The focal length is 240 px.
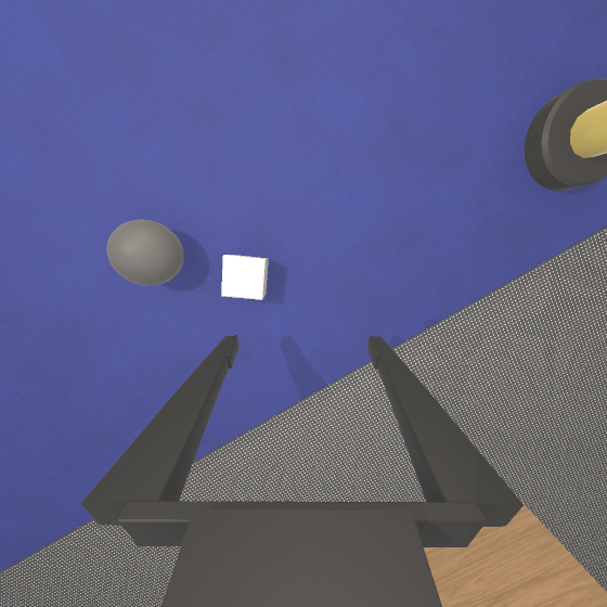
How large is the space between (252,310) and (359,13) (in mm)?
284

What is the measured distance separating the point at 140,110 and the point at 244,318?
0.210 meters

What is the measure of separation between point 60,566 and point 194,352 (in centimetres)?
175.5

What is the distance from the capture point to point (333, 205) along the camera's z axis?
244mm

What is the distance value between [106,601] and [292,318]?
6.355 ft

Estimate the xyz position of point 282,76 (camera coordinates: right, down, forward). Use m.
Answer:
(-0.019, -0.203, 0.219)

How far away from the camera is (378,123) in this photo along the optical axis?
23.1 centimetres

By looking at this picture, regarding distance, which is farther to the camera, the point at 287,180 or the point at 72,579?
the point at 72,579

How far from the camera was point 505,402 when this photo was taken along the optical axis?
108.3cm

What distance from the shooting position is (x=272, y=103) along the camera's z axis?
22.3 cm

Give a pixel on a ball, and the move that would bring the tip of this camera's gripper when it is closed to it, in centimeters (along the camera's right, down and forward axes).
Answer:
(145, 253), offset (-12.3, -6.9, 0.2)

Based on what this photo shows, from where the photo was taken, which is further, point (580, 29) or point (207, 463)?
point (207, 463)

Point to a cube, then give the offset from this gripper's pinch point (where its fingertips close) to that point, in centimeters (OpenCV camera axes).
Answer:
[244,276], offset (-5.2, -5.3, 2.7)

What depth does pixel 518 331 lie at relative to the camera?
1.016 meters

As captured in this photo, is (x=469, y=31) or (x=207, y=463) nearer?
(x=469, y=31)

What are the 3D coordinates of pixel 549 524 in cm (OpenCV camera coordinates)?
(125.1, 112.4, 124.5)

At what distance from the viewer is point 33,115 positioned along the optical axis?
21.4 cm

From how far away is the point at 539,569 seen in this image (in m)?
0.897

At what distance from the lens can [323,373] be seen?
0.280 m
